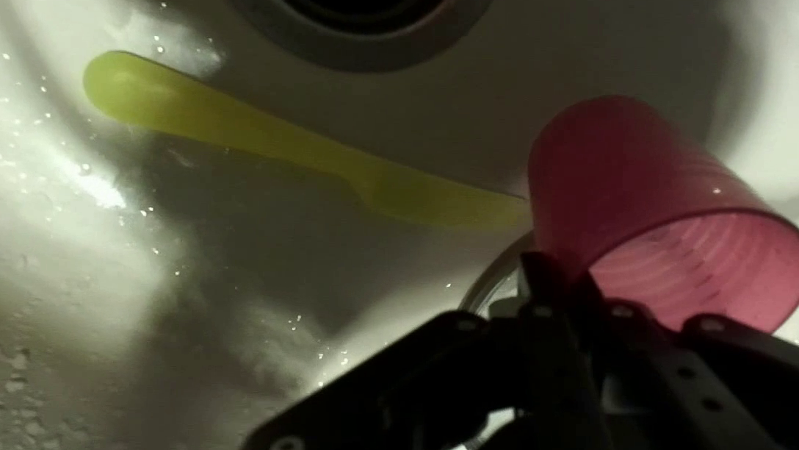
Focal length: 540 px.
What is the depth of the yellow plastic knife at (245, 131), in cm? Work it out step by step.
Actual size ~ 17.0 cm
Opposite edges: (84, 72), (507, 229)
Size in the image = sqrt((507 - 84)**2 + (229 - 72)**2) = 451 px
Depth = focal length * actual size / size in the image = 540 * 17.0 / 451 = 20.4 cm
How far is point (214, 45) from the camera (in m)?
0.19
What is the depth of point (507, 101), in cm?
22.5
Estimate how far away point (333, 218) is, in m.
0.22
